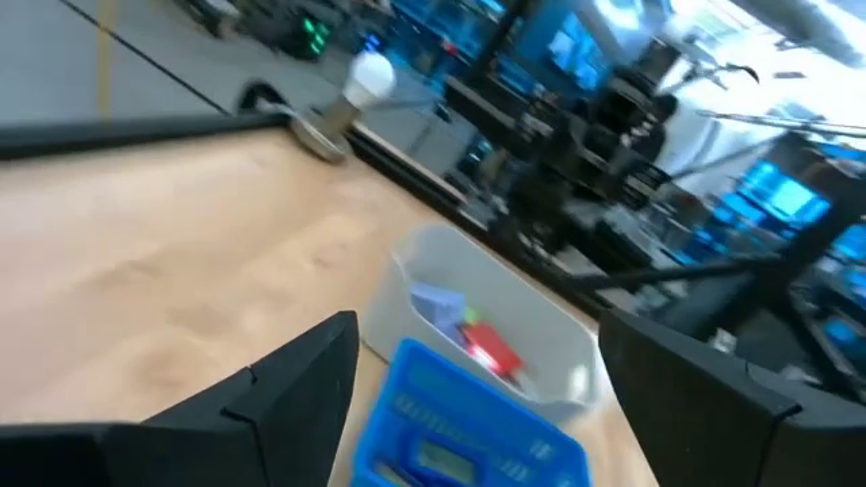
Is the separation between the red plug block at (489, 349) and the tool tip below 24 centimetres? Write 1 for yes and 0 for no.
Answer: 0
